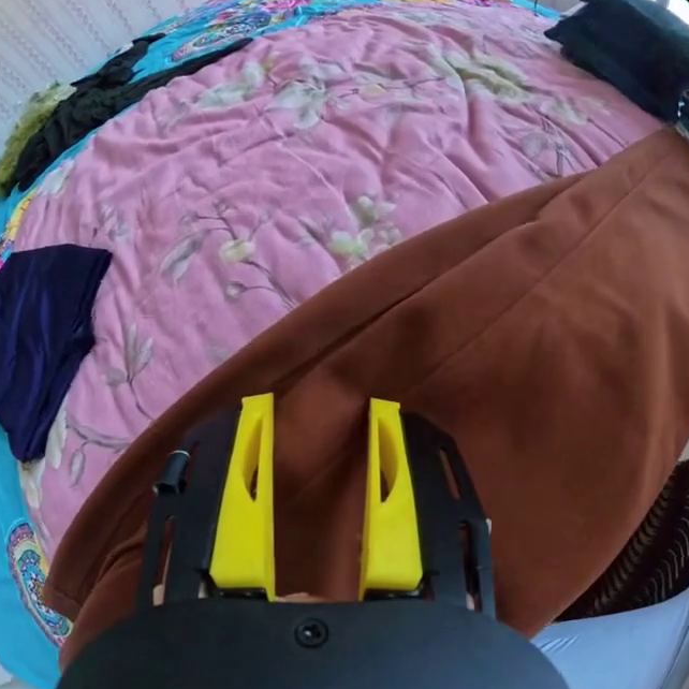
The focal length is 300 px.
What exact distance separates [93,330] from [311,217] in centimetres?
24.7

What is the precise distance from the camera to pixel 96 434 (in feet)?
0.676

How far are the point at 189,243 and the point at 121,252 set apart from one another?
0.320 feet

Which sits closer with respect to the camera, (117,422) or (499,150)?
(117,422)

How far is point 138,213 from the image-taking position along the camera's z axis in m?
0.282

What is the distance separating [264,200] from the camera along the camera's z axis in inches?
10.34

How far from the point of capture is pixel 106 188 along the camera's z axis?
1.012 ft

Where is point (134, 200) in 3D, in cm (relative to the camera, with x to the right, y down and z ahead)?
(-24.2, -18.4, 29.0)

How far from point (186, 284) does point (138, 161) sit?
0.258 meters

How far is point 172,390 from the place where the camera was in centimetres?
21.2

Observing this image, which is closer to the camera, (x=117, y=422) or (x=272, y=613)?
(x=272, y=613)

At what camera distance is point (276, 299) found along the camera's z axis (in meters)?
0.223

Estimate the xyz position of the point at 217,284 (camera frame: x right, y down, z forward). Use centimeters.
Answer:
(-10.3, -5.1, 23.4)

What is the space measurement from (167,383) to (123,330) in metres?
0.089

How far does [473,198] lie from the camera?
9.64 inches

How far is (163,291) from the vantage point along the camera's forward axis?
0.244m

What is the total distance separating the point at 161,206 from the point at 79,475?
0.287 m

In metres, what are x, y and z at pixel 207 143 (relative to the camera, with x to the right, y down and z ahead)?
(-0.158, -0.252, 0.305)

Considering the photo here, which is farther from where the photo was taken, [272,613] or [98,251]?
[98,251]

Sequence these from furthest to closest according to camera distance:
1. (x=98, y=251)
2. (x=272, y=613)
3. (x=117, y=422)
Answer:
(x=98, y=251)
(x=117, y=422)
(x=272, y=613)

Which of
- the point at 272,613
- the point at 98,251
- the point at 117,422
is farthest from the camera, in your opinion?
the point at 98,251

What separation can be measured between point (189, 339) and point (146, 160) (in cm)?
29.8

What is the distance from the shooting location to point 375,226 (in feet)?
0.792
